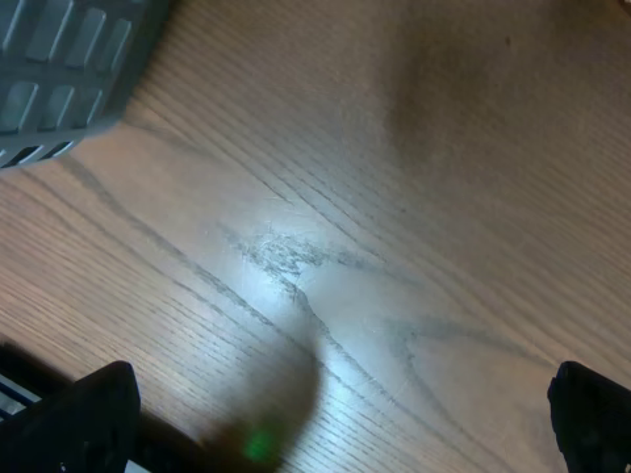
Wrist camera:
[INFO] the grey basket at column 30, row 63 height off gripper centerline, wrist view: 6.1cm up
[INFO] gripper advance to level with the grey basket: 9.9cm
[INFO] L/R of the grey basket w.r.t. gripper: Left
